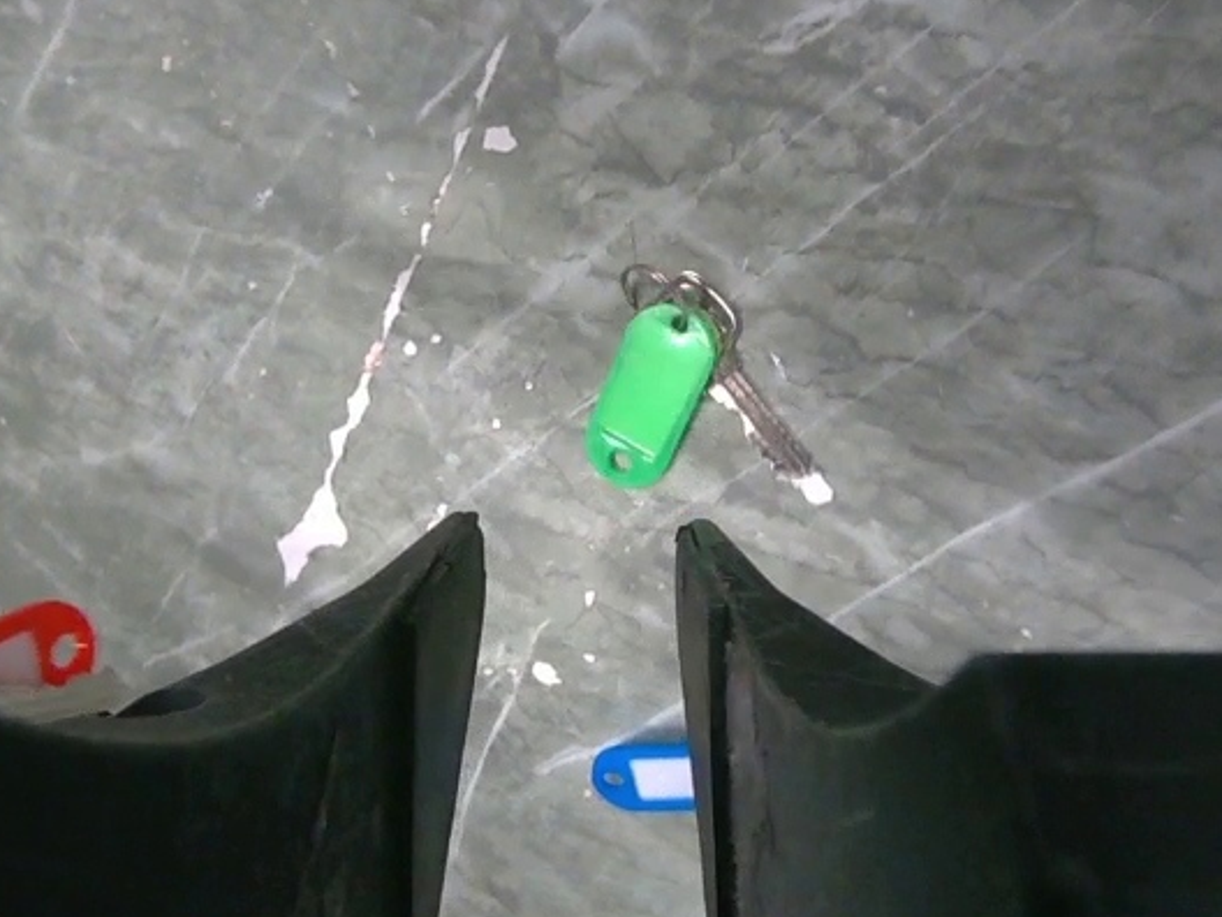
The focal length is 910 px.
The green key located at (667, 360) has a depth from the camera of 0.210 m.
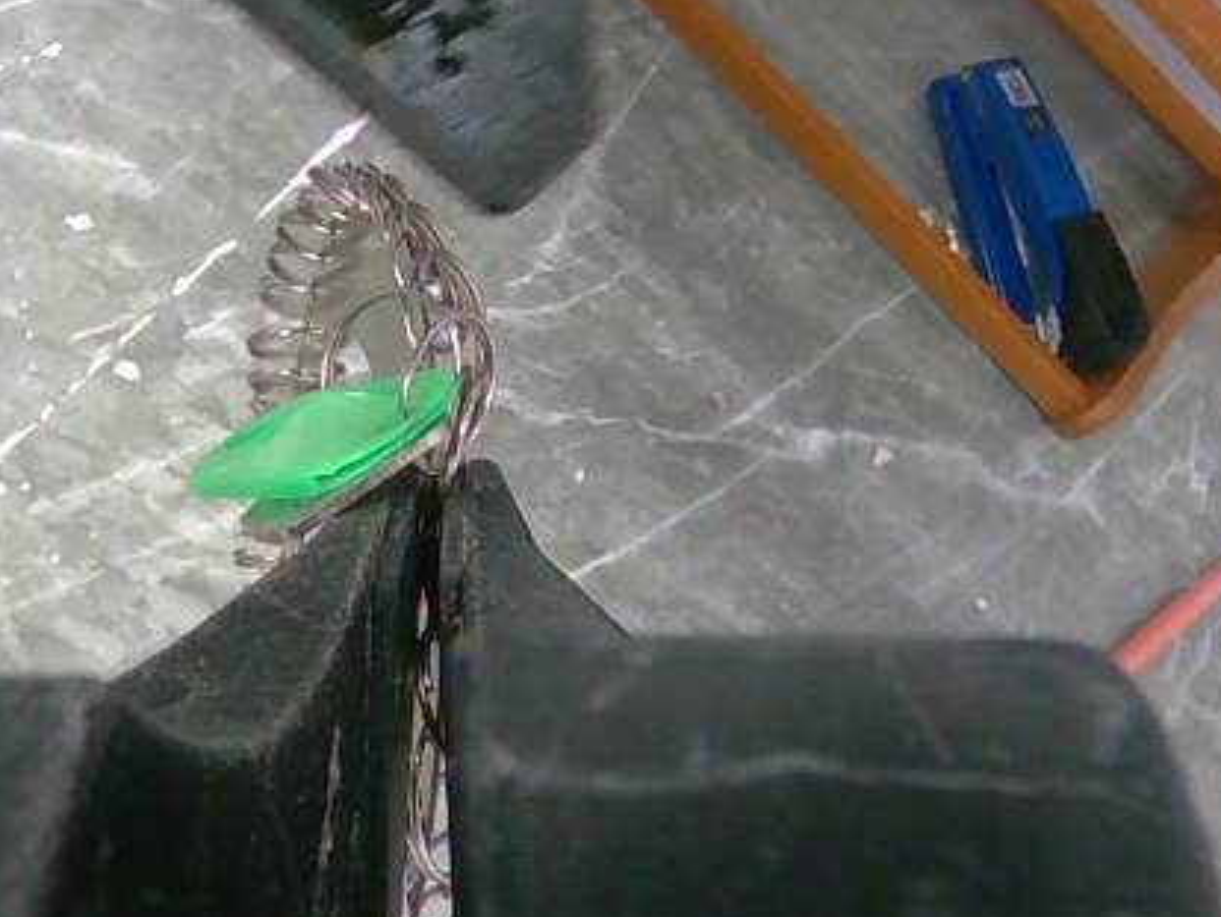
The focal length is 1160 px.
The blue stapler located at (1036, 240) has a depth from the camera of 0.510 m.
